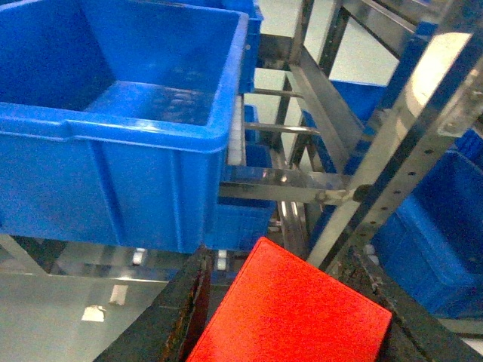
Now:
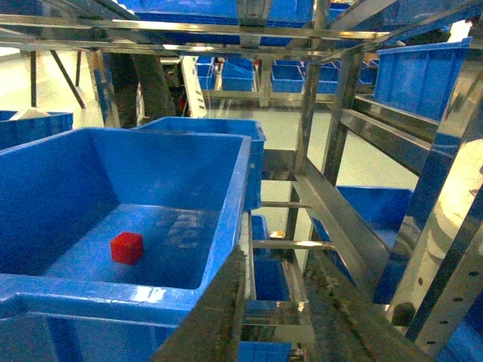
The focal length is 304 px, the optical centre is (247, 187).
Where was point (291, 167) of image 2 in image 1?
[287, 56]
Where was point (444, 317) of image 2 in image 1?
[398, 188]
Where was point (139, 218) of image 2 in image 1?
[137, 94]
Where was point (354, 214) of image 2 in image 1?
[340, 102]
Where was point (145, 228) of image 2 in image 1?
[143, 103]
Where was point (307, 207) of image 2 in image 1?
[298, 97]
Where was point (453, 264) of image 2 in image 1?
[414, 142]
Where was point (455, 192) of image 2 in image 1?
[426, 72]
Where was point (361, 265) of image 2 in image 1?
[339, 146]
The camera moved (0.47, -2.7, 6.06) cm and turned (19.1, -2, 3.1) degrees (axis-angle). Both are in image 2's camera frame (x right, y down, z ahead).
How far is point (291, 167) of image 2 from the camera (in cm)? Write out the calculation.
In image 1: (287, 56)
Lens distortion: small
Corrected for the turn = (287, 56) rotated by (-19.1, 2, -3.1) degrees = (290, 162)
Disparity in y = 162 - 167 = -5 px, too small to triangulate
Depth by eye ≈ 105.7 cm
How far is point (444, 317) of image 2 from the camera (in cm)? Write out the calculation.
In image 1: (398, 188)
Lens distortion: small
Corrected for the turn = (398, 188) rotated by (-19.1, 2, -3.1) degrees = (423, 285)
Disparity in y = 285 - 317 = -32 px
Pixels from centre = 285 - 187 = 98 px
Depth = (focal length · move down - pixels from centre · move ahead) / disparity = (304 · (-2.7) - 98 · 6.06) / (-32) = (-820.8 - 593.88) / (-32) = -1414.68 / (-32) = 44.2 cm
